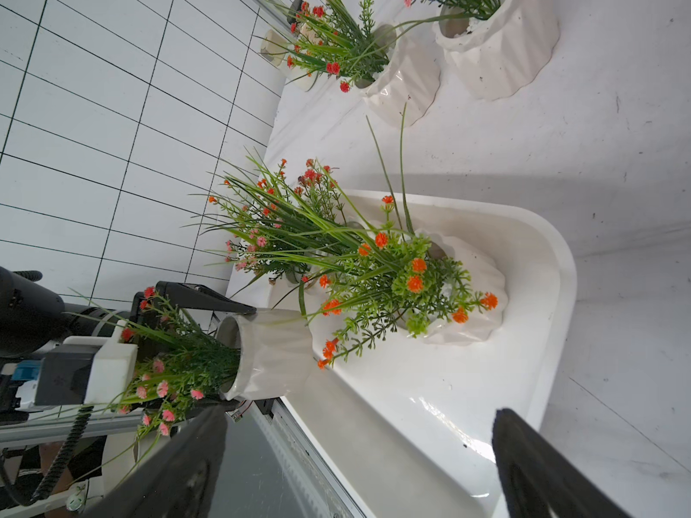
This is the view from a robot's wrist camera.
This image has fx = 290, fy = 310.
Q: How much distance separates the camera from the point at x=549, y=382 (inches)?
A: 6.5 in
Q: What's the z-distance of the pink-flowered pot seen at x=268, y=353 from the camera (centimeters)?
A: 29.7 cm
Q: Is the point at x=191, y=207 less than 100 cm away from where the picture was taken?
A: Yes
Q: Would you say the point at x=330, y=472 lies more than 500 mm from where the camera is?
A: No
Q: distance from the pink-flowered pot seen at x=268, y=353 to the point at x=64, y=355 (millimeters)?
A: 149 mm
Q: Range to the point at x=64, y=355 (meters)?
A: 0.193 m
